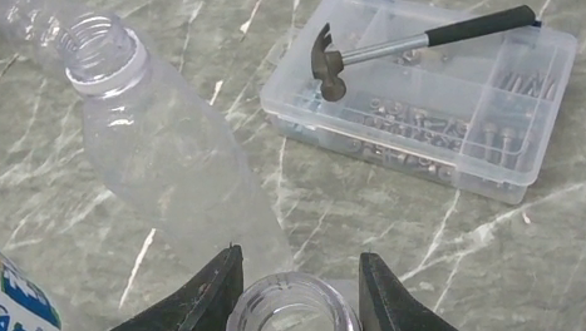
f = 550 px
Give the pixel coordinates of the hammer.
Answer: 409,40
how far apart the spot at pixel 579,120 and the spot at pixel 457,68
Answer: 102 mm
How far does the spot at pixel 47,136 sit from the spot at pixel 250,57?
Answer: 188 mm
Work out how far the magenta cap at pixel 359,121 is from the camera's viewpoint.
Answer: not in view
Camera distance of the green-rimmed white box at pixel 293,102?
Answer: not found
